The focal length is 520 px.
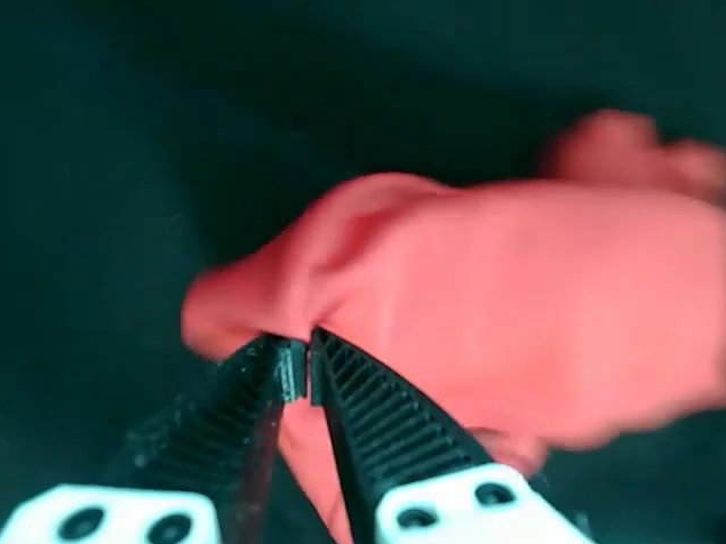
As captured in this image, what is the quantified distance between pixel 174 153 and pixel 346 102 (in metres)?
0.078

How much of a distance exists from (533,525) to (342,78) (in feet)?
0.624

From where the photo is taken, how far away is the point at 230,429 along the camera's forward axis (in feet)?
0.311

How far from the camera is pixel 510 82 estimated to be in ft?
0.709

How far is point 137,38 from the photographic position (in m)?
0.220

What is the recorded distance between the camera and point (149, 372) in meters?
0.238

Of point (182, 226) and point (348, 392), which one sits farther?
point (182, 226)

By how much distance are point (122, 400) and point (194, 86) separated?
14.6cm

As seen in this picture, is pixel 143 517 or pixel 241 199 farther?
pixel 241 199

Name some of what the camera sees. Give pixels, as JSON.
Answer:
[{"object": "red shirt", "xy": [512, 295]}]

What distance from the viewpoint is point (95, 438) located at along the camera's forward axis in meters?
0.244

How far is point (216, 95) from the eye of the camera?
0.221m

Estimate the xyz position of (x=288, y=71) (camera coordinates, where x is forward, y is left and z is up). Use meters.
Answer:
(0.219, 0.031, 0.085)

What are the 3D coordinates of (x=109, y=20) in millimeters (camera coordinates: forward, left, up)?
(220, 108, 107)

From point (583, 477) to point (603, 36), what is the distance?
7.70 inches

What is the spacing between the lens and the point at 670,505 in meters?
0.243

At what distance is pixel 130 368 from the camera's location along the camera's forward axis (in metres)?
0.238
